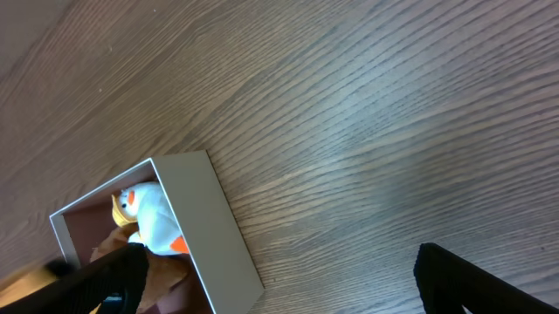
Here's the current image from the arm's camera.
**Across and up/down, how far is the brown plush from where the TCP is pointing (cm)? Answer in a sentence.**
Centering the claw on the brown plush means moving it 14.1 cm to the left and 21.4 cm down.

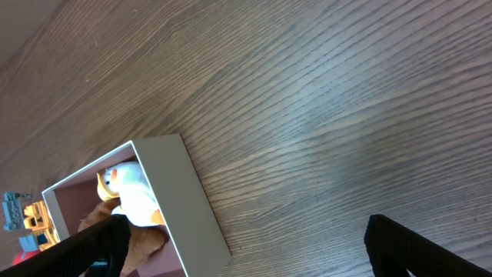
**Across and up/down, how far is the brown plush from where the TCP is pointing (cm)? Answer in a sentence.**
Centering the claw on the brown plush means moving it 14.1 cm to the left and 21.3 cm down.

